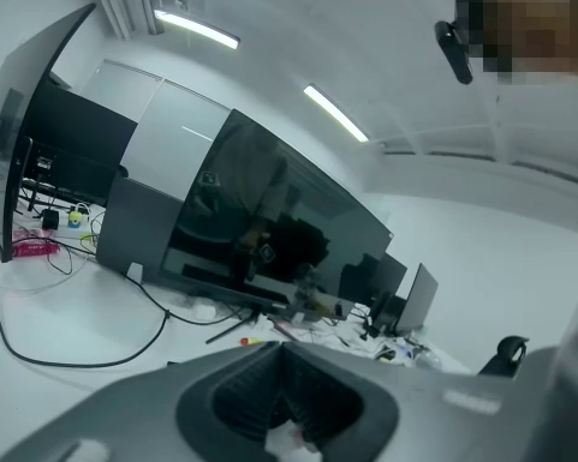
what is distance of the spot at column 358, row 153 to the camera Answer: 3.59 meters.
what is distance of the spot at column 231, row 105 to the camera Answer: 2.45 meters.
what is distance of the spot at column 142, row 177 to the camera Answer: 2.06 meters.
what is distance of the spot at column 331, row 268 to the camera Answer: 0.51 meters.
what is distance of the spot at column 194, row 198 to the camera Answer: 0.32 meters.
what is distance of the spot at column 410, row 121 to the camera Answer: 2.50 meters.
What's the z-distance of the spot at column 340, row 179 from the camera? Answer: 3.49 meters.
